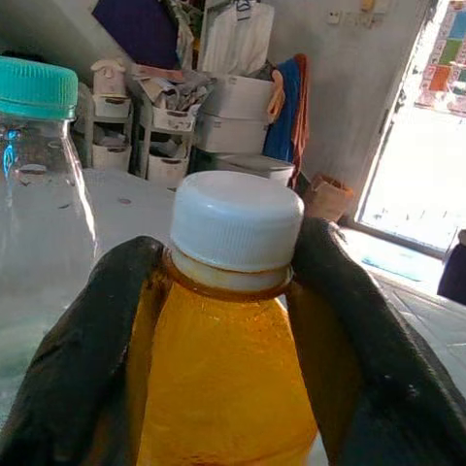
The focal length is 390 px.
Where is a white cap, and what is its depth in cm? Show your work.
Pixel: (235, 220)
Opposite edges: (174, 209), (297, 234)
Span in the image = sqrt((297 - 174)**2 + (234 - 209)**2) = 126 px
Real span ~ 2.6 cm
Distance from the camera = focal length * real span / span in the image = 390 * 2.6 / 126 = 8.0 cm
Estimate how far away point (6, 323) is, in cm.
14.2
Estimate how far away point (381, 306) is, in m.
0.066
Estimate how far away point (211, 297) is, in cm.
8.3
